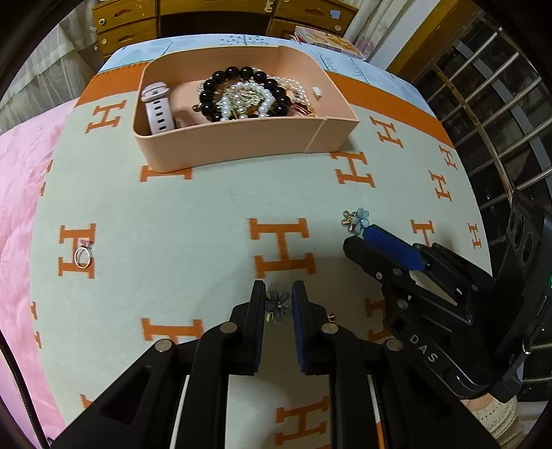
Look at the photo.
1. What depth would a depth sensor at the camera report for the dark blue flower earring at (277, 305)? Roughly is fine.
13 cm
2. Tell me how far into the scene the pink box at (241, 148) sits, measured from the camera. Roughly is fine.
15 cm
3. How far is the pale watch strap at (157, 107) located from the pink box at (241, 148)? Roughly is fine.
7 cm
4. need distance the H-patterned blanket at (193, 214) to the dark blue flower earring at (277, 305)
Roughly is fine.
9 cm
